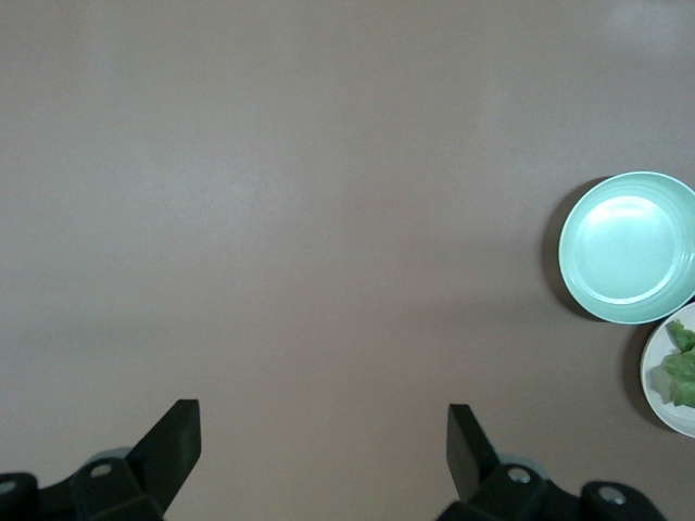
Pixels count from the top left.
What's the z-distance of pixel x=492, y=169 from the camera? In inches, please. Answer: 21.9
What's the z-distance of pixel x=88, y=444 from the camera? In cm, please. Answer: 60.9
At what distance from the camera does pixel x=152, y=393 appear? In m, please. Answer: 0.599
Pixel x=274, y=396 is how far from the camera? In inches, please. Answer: 23.5
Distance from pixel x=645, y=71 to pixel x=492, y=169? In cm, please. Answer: 23.0
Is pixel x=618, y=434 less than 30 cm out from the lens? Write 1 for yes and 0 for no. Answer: 0
